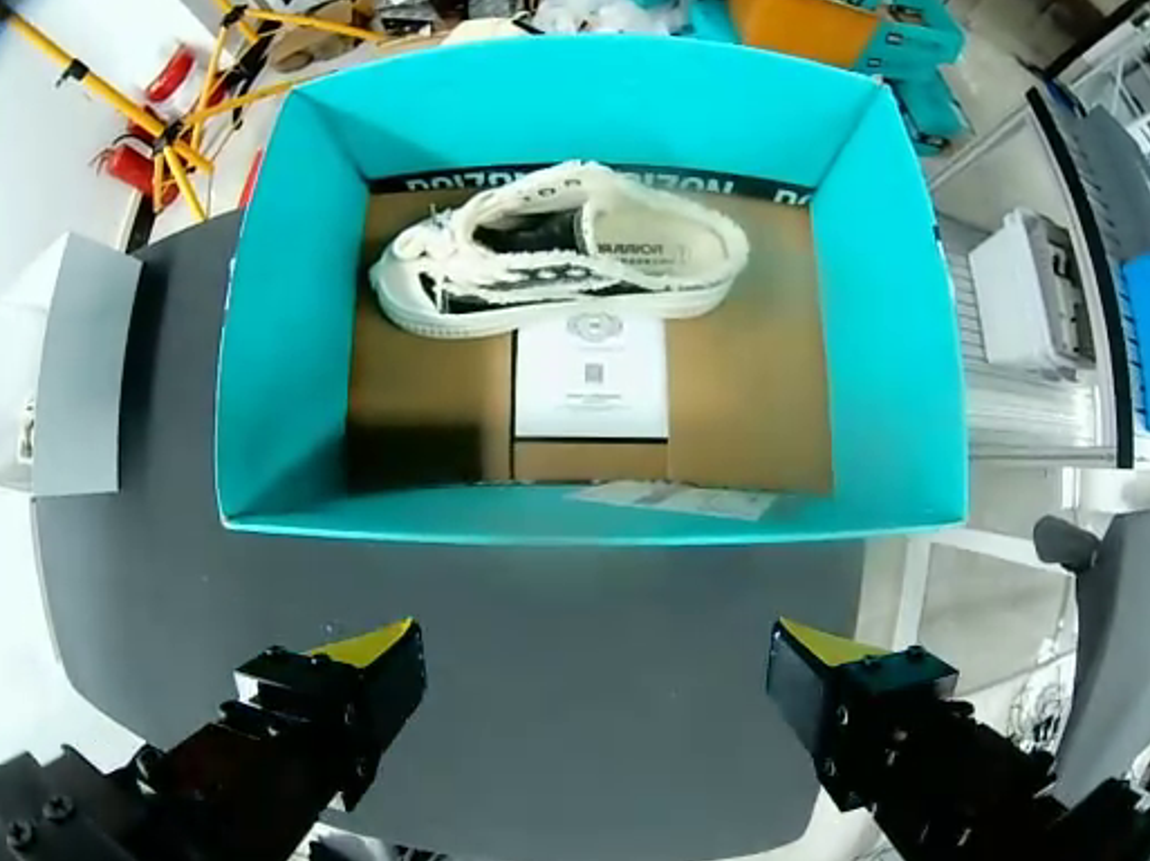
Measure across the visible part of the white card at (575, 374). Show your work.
Physical size ≈ 11.2 cm
Edge pixels: (514, 374), (664, 374)
Size in pixels = 664 - 514 = 150 px
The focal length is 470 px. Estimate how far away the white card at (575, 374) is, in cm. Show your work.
Distance from the camera = focal length × physical size / size in pixels = 470 × 11.2 / 150 = 35.1 cm
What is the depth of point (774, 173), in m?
0.303
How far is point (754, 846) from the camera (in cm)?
35.9
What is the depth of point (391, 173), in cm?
30.8
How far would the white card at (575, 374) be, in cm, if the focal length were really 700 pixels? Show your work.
Distance from the camera = focal length × physical size / size in pixels = 700 × 11.2 / 150 = 52.3 cm
